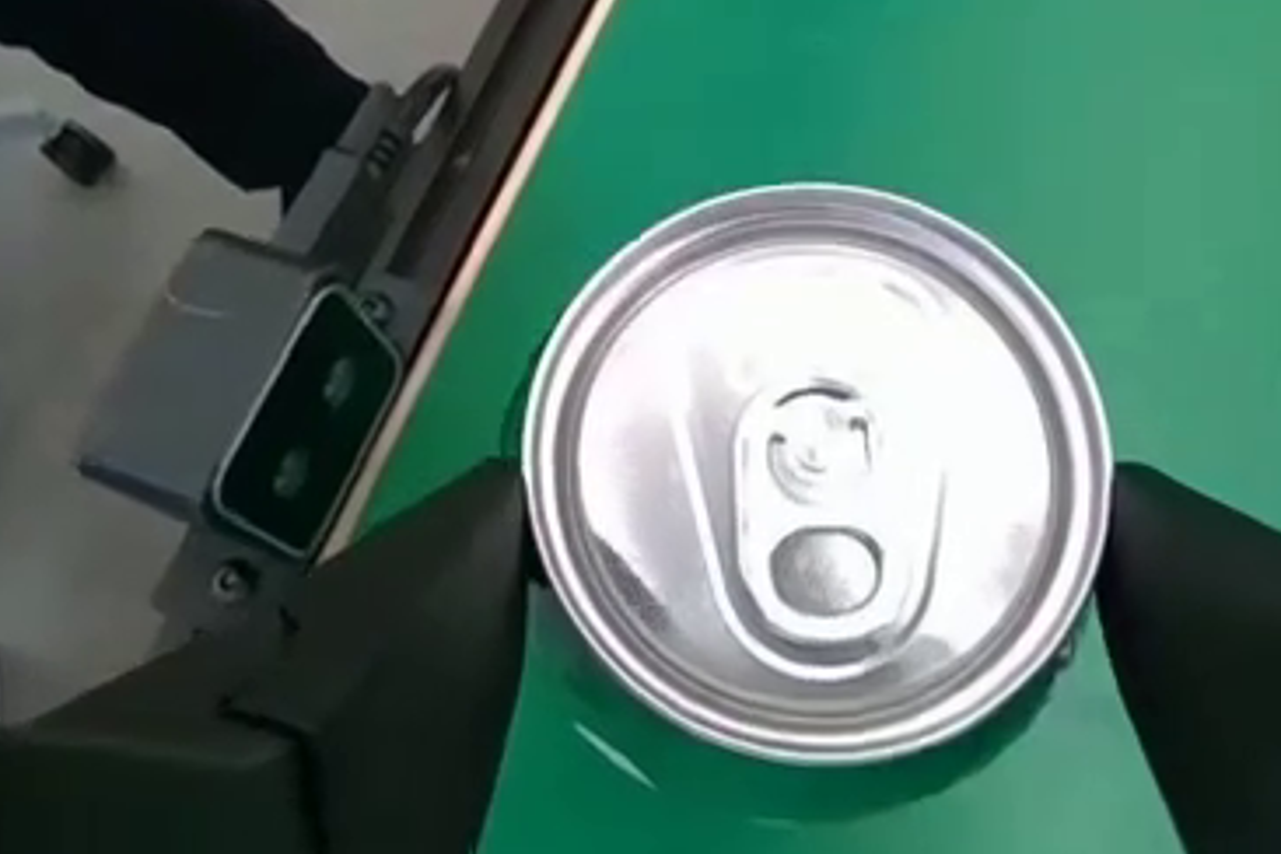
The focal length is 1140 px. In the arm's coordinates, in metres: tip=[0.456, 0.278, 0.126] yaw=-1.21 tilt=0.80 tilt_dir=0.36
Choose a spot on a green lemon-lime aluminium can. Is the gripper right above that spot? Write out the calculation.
Green lemon-lime aluminium can: at (817, 460)
Going straight down, the gripper lands at: (822, 510)
Gap right in the picture ≈ -0.002 m
Gap up in the picture ≈ 0.002 m
Picture right, in the arm's axes = (cos(yaw), sin(yaw)) = (cos(-1.21), sin(-1.21)) = (0.353, -0.936)
Picture up, in the arm's axes = (-sin(yaw), cos(yaw)) = (0.936, 0.353)
Move = gap right * picture right + gap up * picture up = -0.002 * (0.353, -0.936) + 0.002 * (0.936, 0.353) = (0.001, 0.003) m
Target = tip + move = (0.456, 0.278) + (0.001, 0.003) = (0.457, 0.281) m
Distance to move = sqrt(0.001^2 + 0.003^2) = 0.003 m
Lined up (within 0.02 m)? 0.003 < 0.02, so yes
